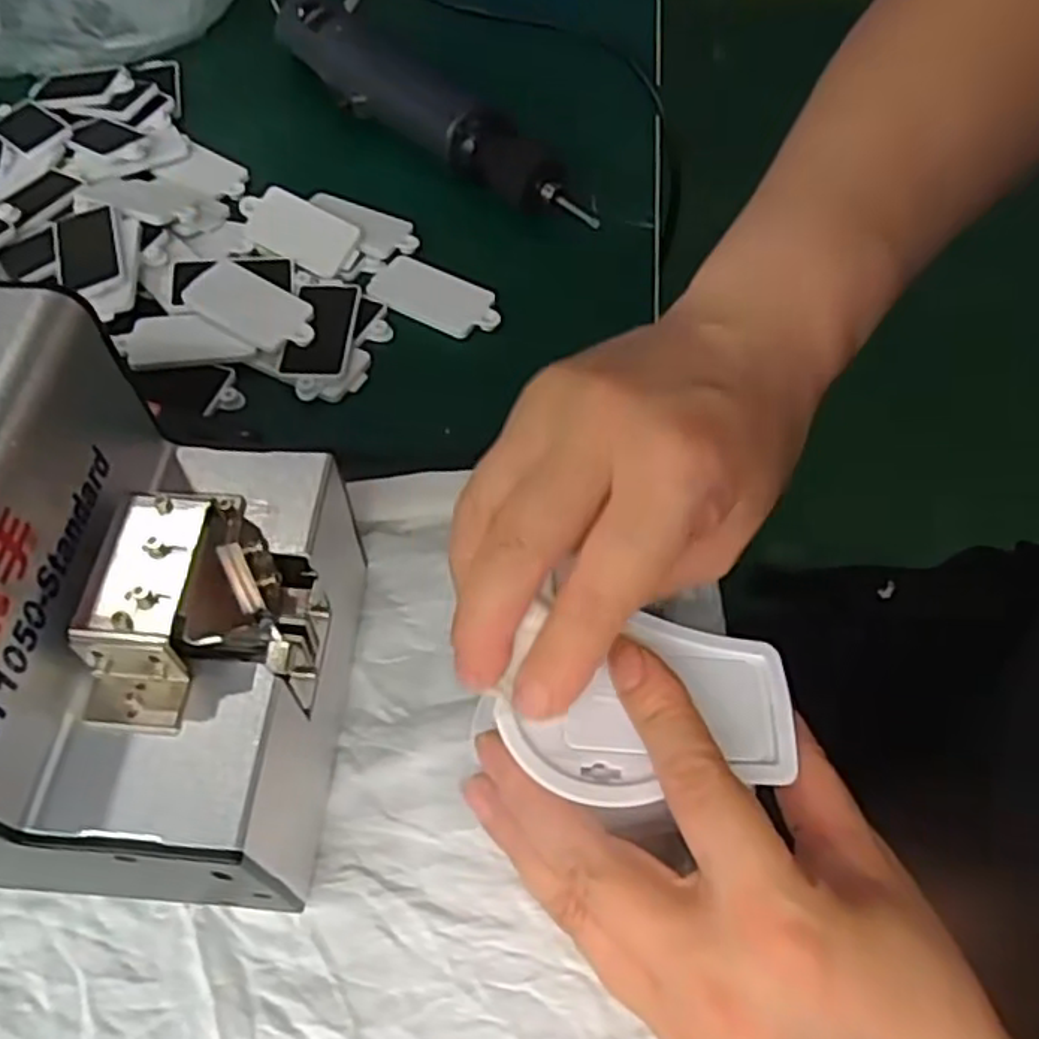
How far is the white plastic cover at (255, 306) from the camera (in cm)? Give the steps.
Edges: (196, 278), (310, 341)
Actual size ≈ 6.2 cm
Size in the image = √((310 − 196)² + (341 − 278)²) = 130 px
Focal length ≈ 850 px
Distance from the camera = focal length × actual size ÷ size in the image = 850 × 6.2 ÷ 130 = 40.5 cm
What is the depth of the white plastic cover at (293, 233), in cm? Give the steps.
Edges: (240, 204), (355, 261)
Actual size ≈ 6.6 cm
Size in the image = √((355 − 240)² + (261 − 204)²) = 128 px
Distance from the camera = focal length × actual size ÷ size in the image = 850 × 6.6 ÷ 128 = 43.8 cm
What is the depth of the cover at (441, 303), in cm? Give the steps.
Edges: (374, 274), (498, 326)
Actual size ≈ 6.7 cm
Size in the image = √((498 − 374)² + (326 − 274)²) = 134 px
Distance from the camera = focal length × actual size ÷ size in the image = 850 × 6.7 ÷ 134 = 42.5 cm
